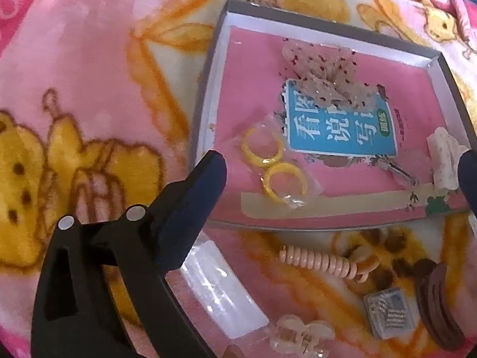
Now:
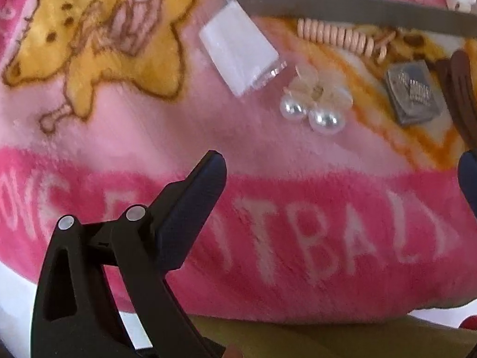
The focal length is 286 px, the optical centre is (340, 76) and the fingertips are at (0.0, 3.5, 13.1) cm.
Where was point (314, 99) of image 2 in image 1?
[303, 345]
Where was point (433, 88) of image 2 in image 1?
[408, 304]
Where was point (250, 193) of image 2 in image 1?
out of view
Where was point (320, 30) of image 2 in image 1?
[303, 259]
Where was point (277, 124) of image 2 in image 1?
[268, 353]
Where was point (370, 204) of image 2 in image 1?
out of view
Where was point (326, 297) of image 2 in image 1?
out of view
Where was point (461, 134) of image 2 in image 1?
[427, 328]
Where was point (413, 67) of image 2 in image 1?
[393, 296]
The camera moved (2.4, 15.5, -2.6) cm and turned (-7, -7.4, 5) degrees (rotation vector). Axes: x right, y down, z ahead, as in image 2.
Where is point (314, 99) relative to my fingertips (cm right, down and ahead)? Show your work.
Match in image 1: (303, 345)
Lens distortion: too large to triangulate
Depth by eye: about 18.1 cm
Right of the camera = (x - centre x) * depth / focal length = (314 - 340) * 18.1 / 286 = -1.6 cm
Down from the camera = (y - centre y) * depth / focal length = (99 - 76) * 18.1 / 286 = 1.5 cm
From the fingertips = (right, down, depth) - fingertips = (-1.6, 1.5, 18.1) - (0.0, 3.5, 13.1) = (-1.6, -2.0, 5.0) cm
Would closing now pinch that exact spot? no
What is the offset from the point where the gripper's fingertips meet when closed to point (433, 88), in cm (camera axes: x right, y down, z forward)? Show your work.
Match in image 1: (408, 304)
Lens distortion: too large to triangulate
Depth by eye: about 21.0 cm
Right of the camera: about 7.1 cm
Down from the camera: about 0.9 cm
From the fingertips = (right, down, depth) - fingertips = (7.1, 0.9, 21.0) - (0.0, 3.5, 13.1) = (7.1, -2.6, 7.9) cm
Would closing now pinch that exact spot? no
